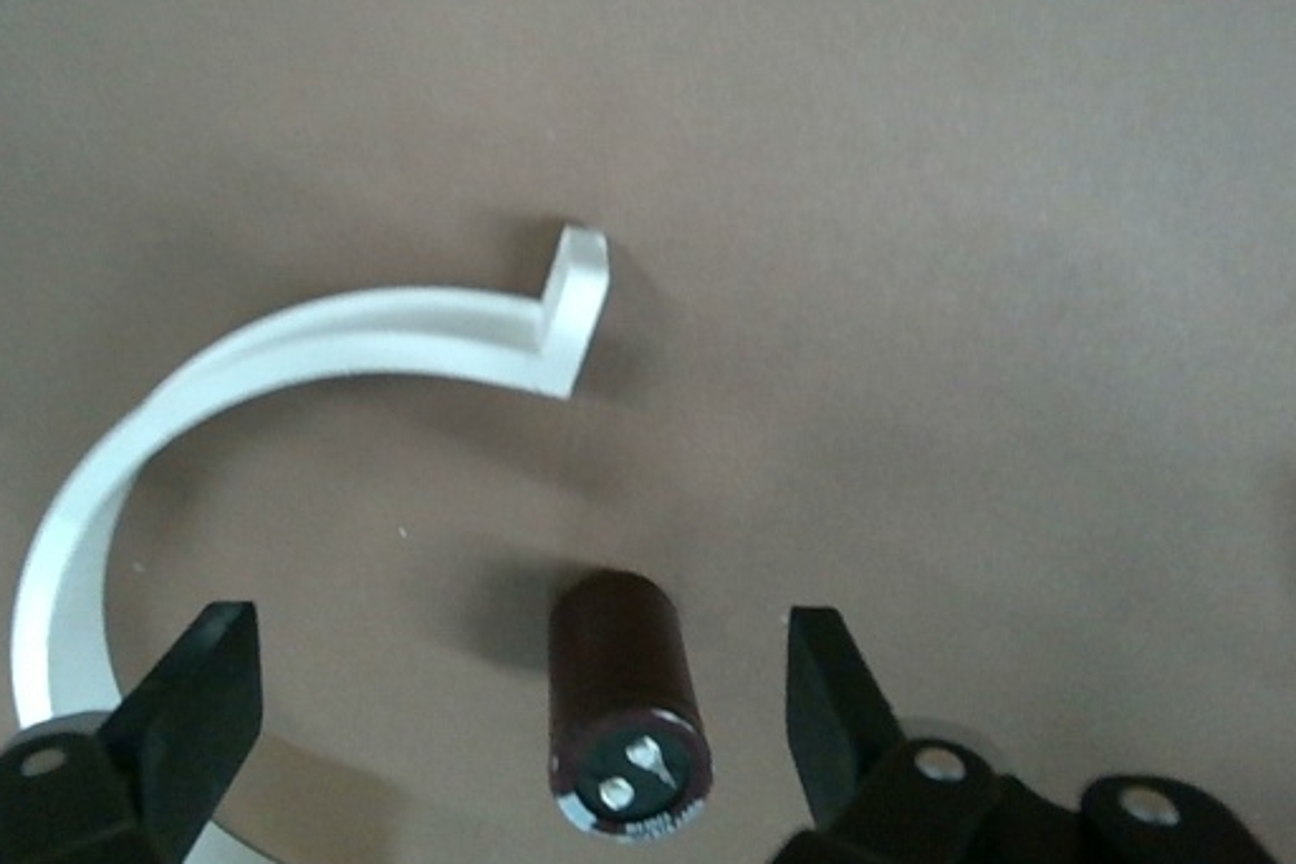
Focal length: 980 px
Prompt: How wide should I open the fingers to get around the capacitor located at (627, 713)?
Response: 2.8 cm, roughly.

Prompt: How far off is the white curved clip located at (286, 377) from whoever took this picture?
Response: The white curved clip located at (286, 377) sits about 17.2 cm away.

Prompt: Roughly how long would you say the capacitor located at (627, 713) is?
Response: It's 5.1 cm long.

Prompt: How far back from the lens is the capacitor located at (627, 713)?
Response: Its depth is about 17.6 cm.

